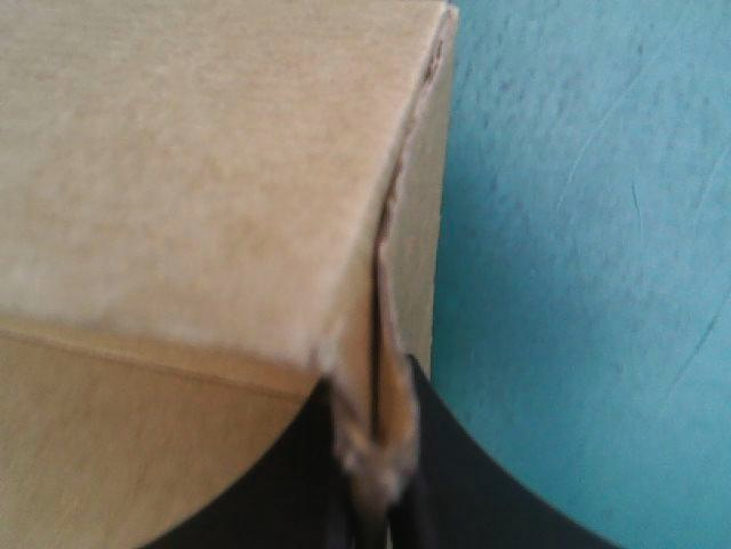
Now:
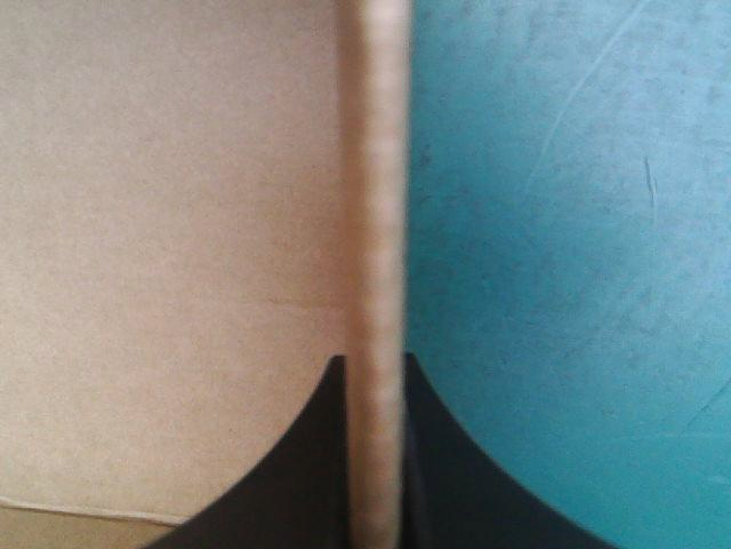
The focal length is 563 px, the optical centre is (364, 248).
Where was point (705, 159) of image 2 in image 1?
[671, 176]
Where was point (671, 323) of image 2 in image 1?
[657, 288]
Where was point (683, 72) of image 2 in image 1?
[652, 122]
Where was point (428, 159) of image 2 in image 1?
[490, 174]
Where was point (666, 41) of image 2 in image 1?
[641, 104]
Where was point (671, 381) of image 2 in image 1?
[660, 333]
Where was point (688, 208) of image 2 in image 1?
[662, 208]
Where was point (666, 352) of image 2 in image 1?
[655, 311]
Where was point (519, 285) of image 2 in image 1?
[550, 261]
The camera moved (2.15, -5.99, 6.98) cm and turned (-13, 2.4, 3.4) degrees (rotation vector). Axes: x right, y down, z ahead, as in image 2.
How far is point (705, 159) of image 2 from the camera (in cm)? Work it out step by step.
Same point in image 1: (671, 176)
Lens distortion: small
Corrected for the turn = (671, 176) rotated by (13, -2.4, -3.4) degrees = (650, 24)
Disparity in y = 24 − 159 = -135 px
Pixels from centre = 24 − 248 = -224 px
Depth = (focal length × move down − pixels from centre × move ahead) / disparity = (563 × (-5.99) − (-224) × 6.98) / (-135) = (-3372.37 − (-1563.52)) / (-135) = -1808.85 / (-135) = 13.4 cm
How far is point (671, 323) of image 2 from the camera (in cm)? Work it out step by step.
Same point in image 1: (657, 288)
Lens distortion: small
Corrected for the turn = (657, 288) rotated by (13, -2.4, -3.4) degrees = (629, 143)
Disparity in y = 143 − 323 = -180 px
Pixels from centre = 143 − 248 = -105 px
Depth = (focal length × move down − pixels from centre × move ahead) / disparity = (563 × (-5.99) − (-105) × 6.98) / (-180) = (-3372.37 − (-732.9)) / (-180) = -2639.47 / (-180) = 14.7 cm
